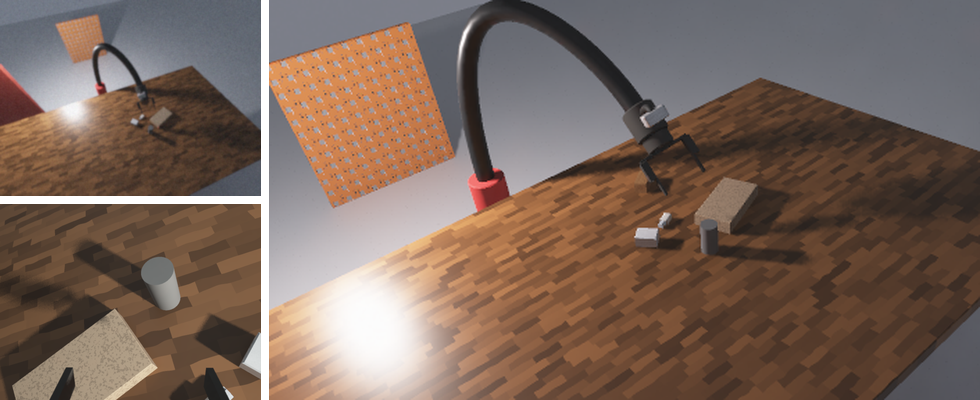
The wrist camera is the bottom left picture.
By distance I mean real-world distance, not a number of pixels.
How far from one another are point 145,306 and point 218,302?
0.087 m

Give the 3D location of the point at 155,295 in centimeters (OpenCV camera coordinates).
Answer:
(2.7, -0.7, 22.5)

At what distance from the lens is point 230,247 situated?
0.266m

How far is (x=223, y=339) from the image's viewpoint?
0.222 meters

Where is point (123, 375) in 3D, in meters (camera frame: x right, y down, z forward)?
(-0.007, 0.074, 0.211)

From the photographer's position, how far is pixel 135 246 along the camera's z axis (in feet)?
1.039

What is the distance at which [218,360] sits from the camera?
0.707 feet

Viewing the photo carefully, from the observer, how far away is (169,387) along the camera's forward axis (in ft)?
0.719

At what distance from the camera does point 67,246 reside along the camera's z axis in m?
0.363

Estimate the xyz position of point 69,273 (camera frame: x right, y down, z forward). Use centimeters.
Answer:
(-9.6, -4.5, 33.4)

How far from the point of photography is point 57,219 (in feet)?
1.327

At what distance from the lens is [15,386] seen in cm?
24.5

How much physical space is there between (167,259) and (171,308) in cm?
6.7

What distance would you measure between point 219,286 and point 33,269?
0.297 m

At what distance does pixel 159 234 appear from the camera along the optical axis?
0.311m

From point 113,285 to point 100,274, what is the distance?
0.101 ft

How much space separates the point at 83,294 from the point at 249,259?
0.224 m
